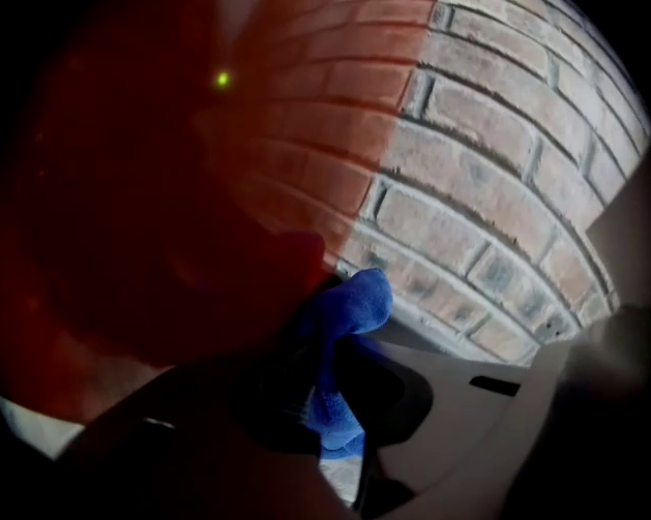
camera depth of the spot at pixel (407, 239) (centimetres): 15.5
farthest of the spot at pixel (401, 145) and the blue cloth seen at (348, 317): spot at pixel (401, 145)
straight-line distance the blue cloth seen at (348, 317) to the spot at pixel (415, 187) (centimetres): 13.4
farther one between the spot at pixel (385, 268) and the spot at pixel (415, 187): spot at pixel (385, 268)
